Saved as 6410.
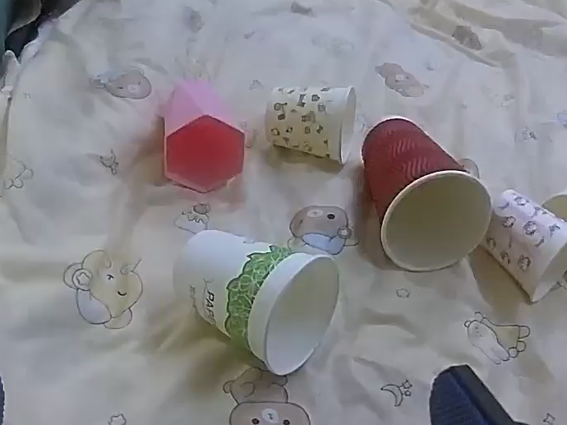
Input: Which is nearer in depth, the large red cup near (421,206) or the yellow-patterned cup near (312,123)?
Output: large red cup
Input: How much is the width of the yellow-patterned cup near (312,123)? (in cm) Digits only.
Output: 7.5
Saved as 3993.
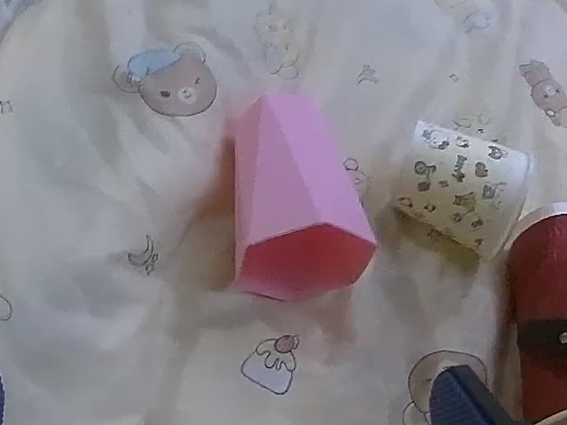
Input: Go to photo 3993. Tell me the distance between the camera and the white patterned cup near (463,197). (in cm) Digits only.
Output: 24.6
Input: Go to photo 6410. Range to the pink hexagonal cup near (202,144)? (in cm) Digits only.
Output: 38.5
